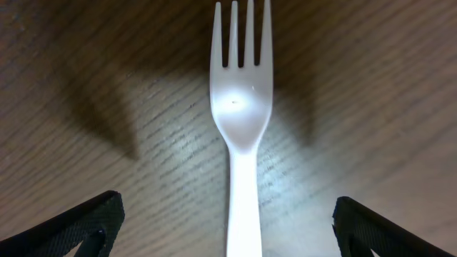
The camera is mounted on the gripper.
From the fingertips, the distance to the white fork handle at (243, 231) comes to 4.2cm.
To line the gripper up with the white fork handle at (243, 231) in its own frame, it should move 1.0cm right and 3.5cm down.
